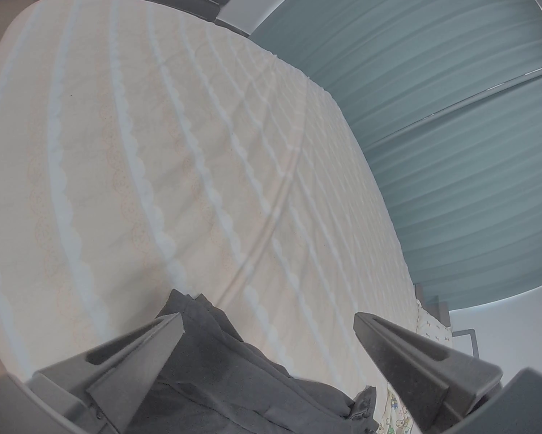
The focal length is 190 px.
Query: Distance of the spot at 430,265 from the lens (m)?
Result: Looks like 1.289 m.
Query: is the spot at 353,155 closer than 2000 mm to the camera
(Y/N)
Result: Y
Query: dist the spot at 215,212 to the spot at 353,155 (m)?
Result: They're about 0.842 m apart.
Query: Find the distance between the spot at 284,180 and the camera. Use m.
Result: Estimated at 0.328 m.
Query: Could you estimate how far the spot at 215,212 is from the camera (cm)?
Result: Around 21.3 cm.
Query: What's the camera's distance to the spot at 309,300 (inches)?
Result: Approximately 10.9 in.
